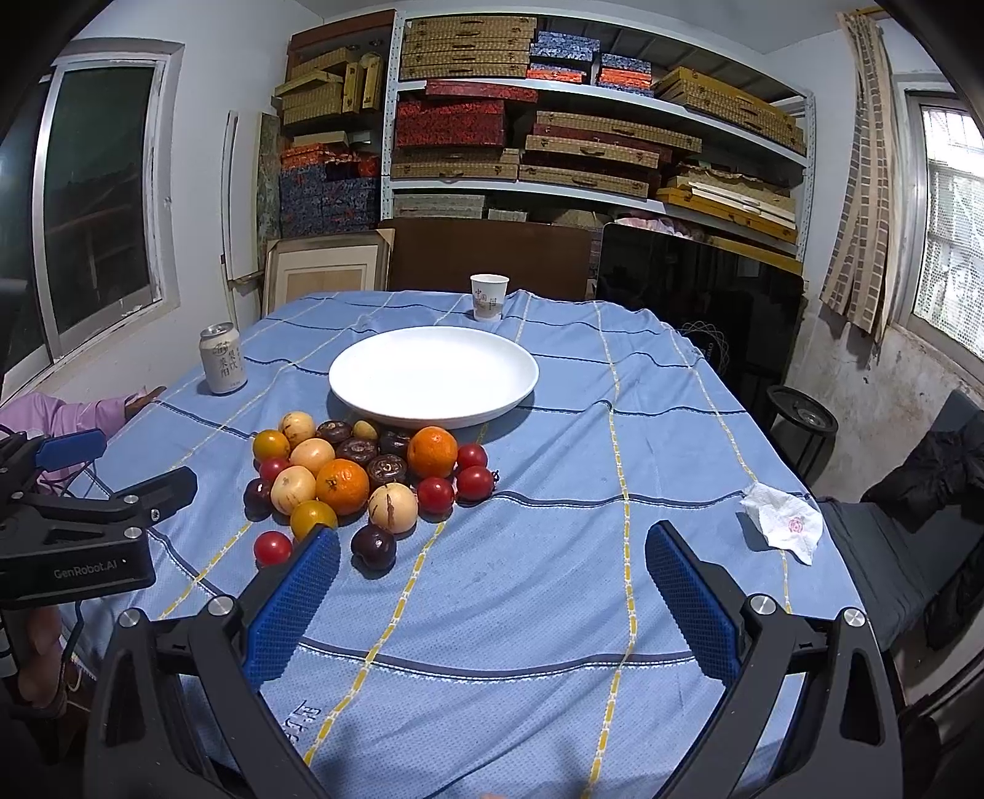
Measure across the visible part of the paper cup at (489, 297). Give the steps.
True span ≈ 9.0 cm
Edge pixels: (489, 274), (489, 321)
Span in pixels = 321 − 274 = 47 px
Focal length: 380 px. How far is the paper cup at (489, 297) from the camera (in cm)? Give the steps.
Depth = focal length × true span ÷ span in pixels = 380 × 9.0 ÷ 47 = 72.8 cm
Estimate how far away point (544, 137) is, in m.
1.18
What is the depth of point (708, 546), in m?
0.27
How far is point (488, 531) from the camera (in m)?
0.29
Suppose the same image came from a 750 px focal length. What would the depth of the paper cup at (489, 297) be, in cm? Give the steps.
Depth = focal length × true span ÷ span in pixels = 750 × 9.0 ÷ 47 = 143.6 cm
